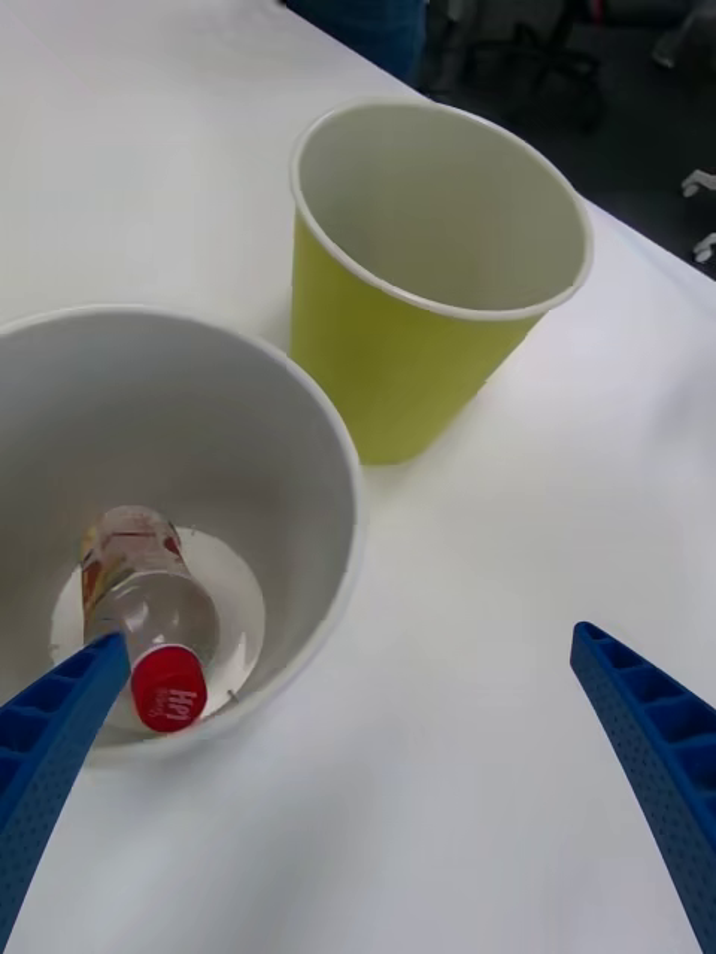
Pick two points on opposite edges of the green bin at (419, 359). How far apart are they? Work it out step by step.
True size ≈ 19.1 cm
Edges: (296, 159), (505, 359)
Size in pixels = √((505 − 296)² + (359 − 159)²) = 289 px
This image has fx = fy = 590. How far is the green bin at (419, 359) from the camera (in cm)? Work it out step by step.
Distance = focal length × true size / size in pixels = 590 × 19.1 / 289 = 39.0 cm
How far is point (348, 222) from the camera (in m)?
0.483
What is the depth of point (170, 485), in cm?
41.3
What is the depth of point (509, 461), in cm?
57.0
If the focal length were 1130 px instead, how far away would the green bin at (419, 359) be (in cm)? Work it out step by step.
Distance = focal length × true size / size in pixels = 1130 × 19.1 / 289 = 74.7 cm
